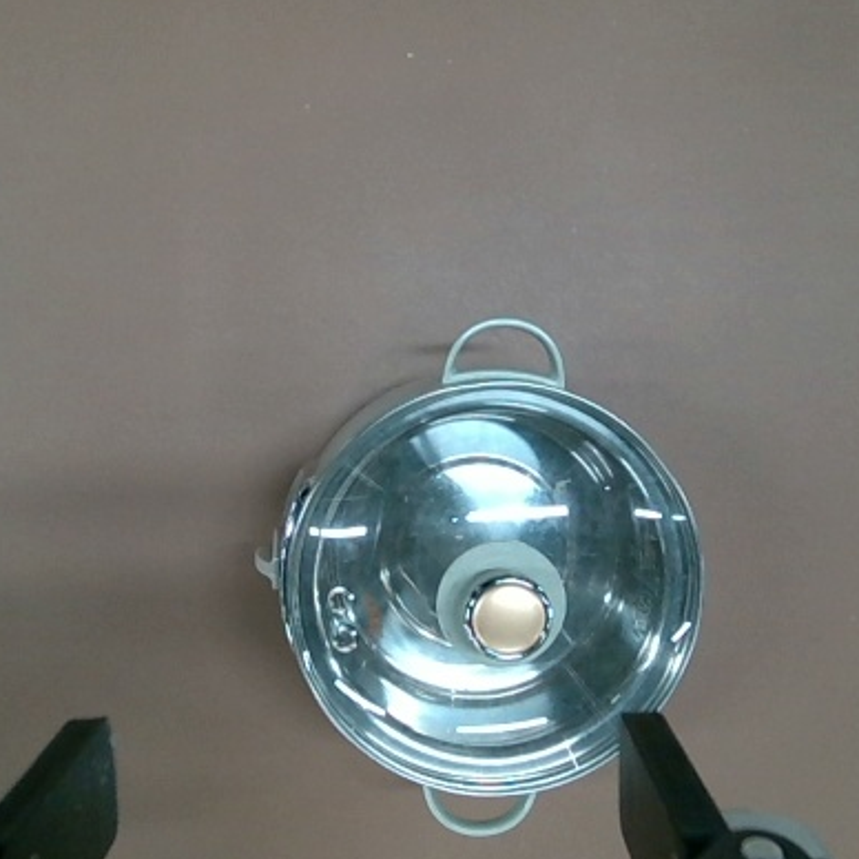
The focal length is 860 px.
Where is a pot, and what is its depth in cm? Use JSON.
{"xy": [488, 585], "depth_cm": 44.3}
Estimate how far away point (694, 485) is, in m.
0.63
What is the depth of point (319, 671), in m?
0.49
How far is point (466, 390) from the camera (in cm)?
48.9
